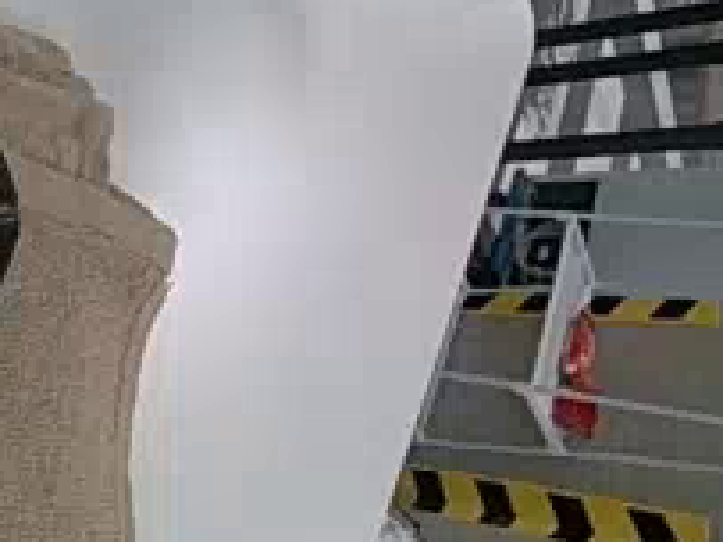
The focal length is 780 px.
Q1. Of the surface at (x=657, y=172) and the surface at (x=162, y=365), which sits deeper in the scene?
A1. surface at (x=657, y=172)

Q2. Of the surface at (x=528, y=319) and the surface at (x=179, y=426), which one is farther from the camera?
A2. surface at (x=528, y=319)

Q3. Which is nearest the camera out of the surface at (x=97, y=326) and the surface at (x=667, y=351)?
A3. surface at (x=97, y=326)

